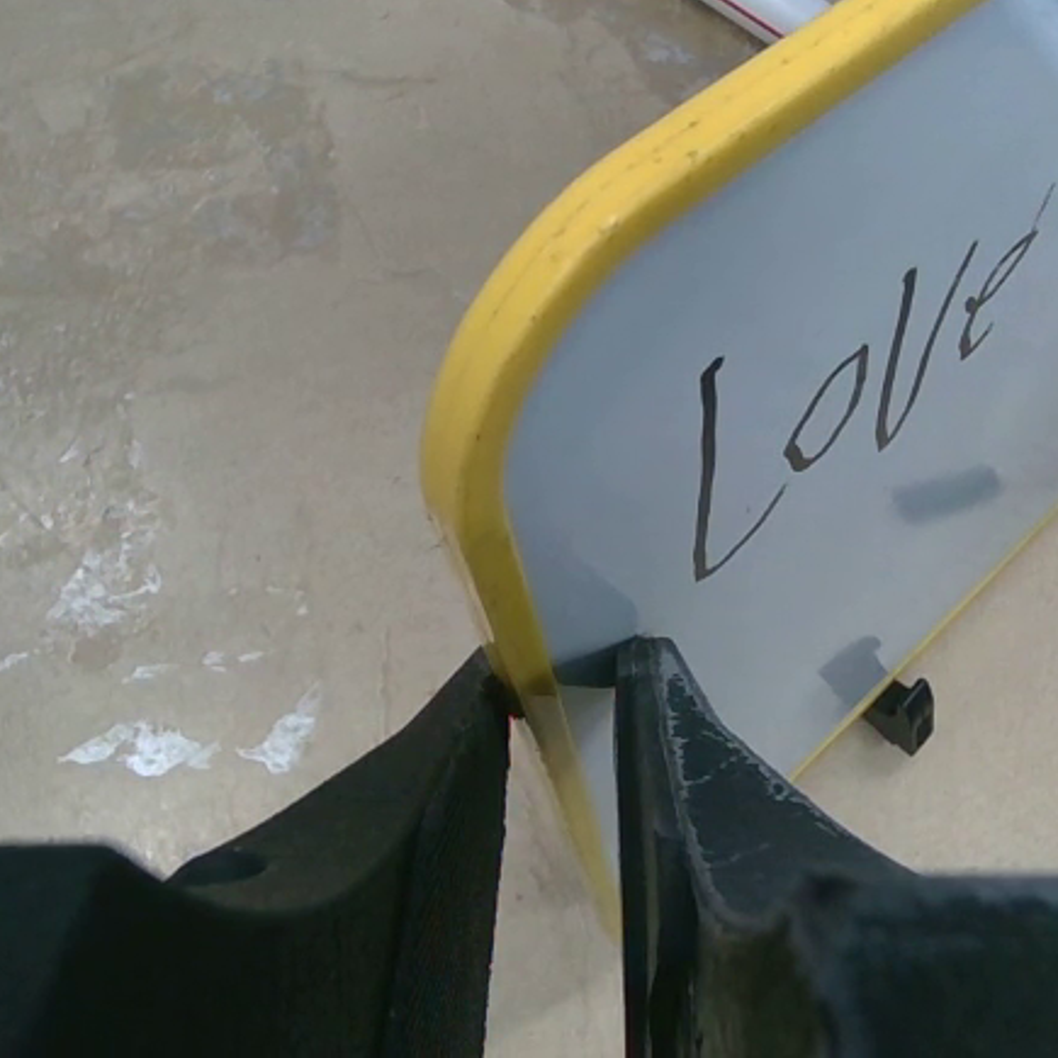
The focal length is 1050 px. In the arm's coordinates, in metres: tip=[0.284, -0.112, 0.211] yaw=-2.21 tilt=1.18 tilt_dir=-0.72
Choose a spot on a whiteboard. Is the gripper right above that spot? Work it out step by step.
Whiteboard: pixel (830, 375)
Where the gripper would land: (580, 655)
Offset right in the image ≈ 0.028 m
Offset up in the image ≈ 0.032 m
Image right, in the arm's axes = (cos(yaw), sin(yaw)) = (cos(-2.21), sin(-2.21)) = (-0.597, -0.803)
Image up, in the arm's axes = (-sin(yaw), cos(yaw)) = (0.803, -0.597)
Move = offset right × image right + offset up × image up = 0.028 × (-0.597, -0.803) + 0.032 × (0.803, -0.597) = (0.009, -0.042) m
New position = tip + move = (0.284, -0.112) + (0.009, -0.042) = (0.293, -0.154) m
Length of the move = √(0.009² + (-0.042)²) = 0.043 m
Lined up (within 0.02 m)? 0.043 ≥ 0.02, so no
